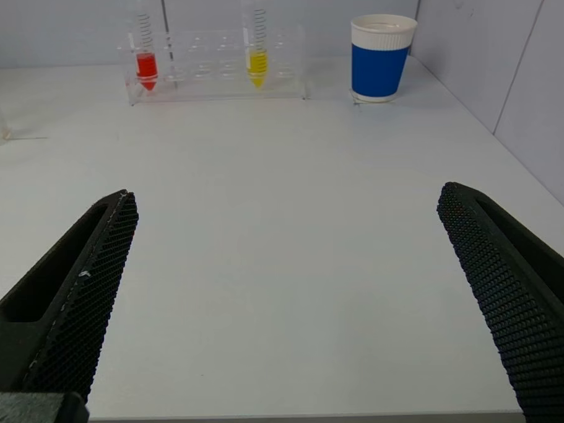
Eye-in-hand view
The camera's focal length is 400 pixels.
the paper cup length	10.9 cm.
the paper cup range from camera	46.9 cm.
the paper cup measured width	6.3 cm.
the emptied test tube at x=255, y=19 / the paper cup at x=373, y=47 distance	14.4 cm.
